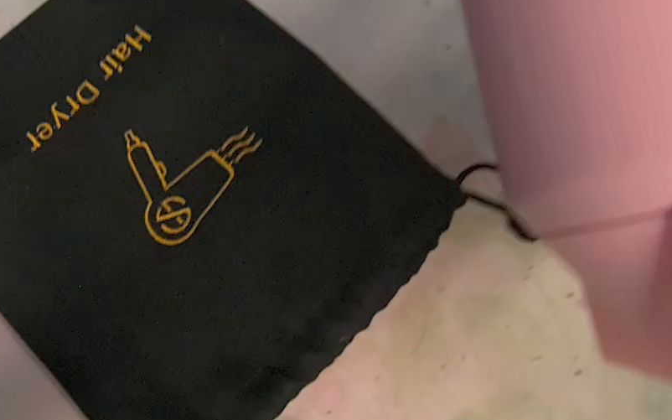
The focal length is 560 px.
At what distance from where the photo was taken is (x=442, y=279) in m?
0.301

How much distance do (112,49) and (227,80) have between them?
0.229 feet

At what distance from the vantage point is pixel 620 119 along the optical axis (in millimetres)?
144

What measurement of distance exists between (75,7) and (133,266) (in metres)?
0.157

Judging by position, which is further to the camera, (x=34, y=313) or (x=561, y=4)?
(x=34, y=313)

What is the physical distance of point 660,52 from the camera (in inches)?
5.56

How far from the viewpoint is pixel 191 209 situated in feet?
0.910

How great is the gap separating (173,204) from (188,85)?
0.217 ft

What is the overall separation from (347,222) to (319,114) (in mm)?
59

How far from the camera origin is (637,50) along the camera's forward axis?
14.2 cm

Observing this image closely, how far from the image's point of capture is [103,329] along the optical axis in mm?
248

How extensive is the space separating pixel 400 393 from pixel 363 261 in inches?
2.31

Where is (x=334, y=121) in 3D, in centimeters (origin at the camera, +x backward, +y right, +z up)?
(-30.7, -0.5, 4.4)

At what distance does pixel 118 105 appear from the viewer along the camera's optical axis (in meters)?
0.292

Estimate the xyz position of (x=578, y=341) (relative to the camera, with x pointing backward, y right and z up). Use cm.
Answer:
(-30.3, 10.8, -5.8)

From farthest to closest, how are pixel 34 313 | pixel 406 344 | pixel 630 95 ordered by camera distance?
1. pixel 406 344
2. pixel 34 313
3. pixel 630 95

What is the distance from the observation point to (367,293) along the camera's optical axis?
0.911 feet

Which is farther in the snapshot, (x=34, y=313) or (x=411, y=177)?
(x=411, y=177)

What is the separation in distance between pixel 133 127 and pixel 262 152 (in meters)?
0.072

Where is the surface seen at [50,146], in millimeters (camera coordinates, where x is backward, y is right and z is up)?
(-279, -156, 32)

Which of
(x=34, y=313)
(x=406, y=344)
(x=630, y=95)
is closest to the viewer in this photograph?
(x=630, y=95)

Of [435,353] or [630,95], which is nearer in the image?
[630,95]

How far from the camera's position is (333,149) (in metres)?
0.298
